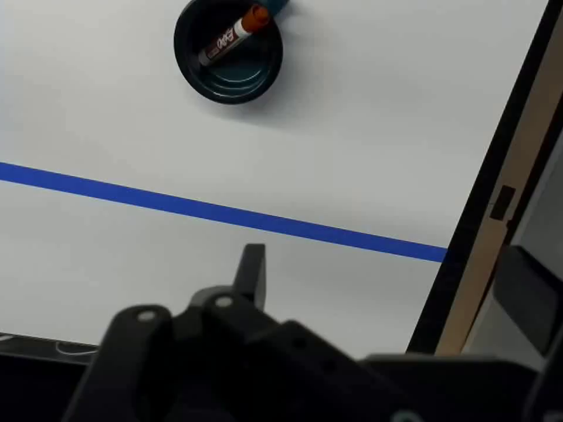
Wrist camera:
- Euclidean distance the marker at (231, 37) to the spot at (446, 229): 38.6 cm
